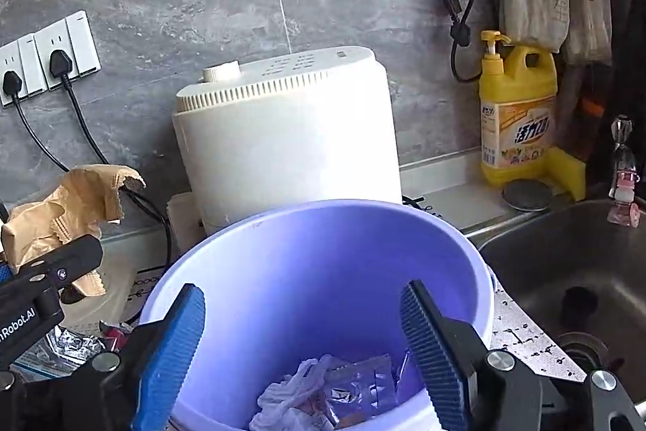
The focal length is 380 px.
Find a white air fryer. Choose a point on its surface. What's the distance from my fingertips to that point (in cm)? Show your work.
Where the fingertips would meet: at (303, 292), depth ≈ 12.9 cm
White air fryer: at (298, 127), depth ≈ 29.0 cm
Forward = object depth - fingertip depth = 29.0 - 12.9 = 16.1 cm
Right of the fingertips ≈ -0.2 cm
Down from the fingertips ≈ -8.2 cm
Total distance = √(forward² + right² + down²) = √(16.1² + (-0.2)² + (-8.2)²) = 18.1 cm
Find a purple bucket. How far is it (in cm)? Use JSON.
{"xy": [305, 281], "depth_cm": 29.6}
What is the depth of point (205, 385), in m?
0.225
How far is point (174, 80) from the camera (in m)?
0.482
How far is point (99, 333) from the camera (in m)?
0.382
